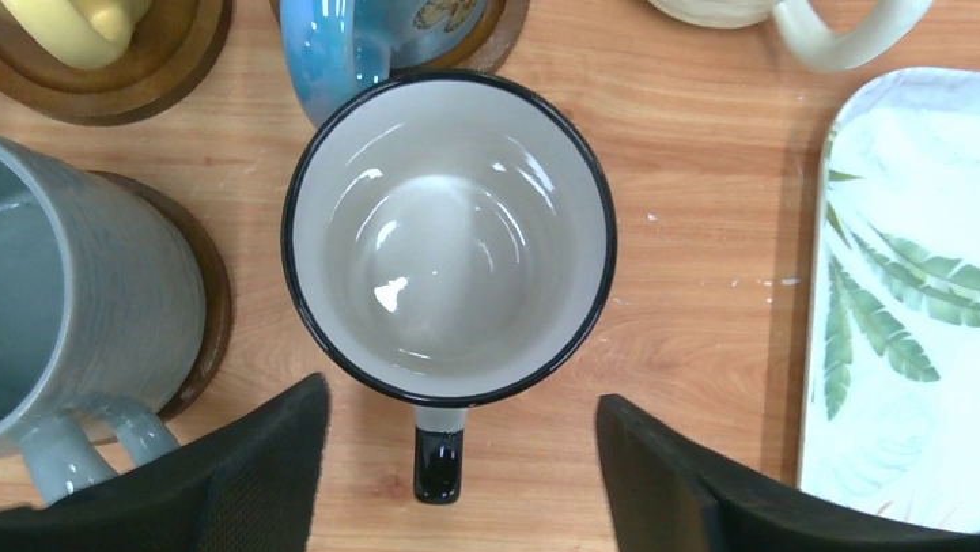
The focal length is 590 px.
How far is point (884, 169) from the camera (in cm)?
26.2
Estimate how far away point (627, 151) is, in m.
0.258
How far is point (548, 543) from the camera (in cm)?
25.5
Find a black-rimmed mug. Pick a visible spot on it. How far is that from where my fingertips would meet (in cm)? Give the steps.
Where the fingertips would meet: at (461, 405), depth ≈ 14.9 cm
Black-rimmed mug: at (450, 238), depth ≈ 17.3 cm
Forward = object depth - fingertip depth = 17.3 - 14.9 = 2.4 cm
Right of the fingertips ≈ -0.3 cm
Down from the fingertips ≈ -4.6 cm
Distance = √(forward² + right² + down²) = √(2.4² + (-0.3)² + (-4.6)²) = 5.2 cm
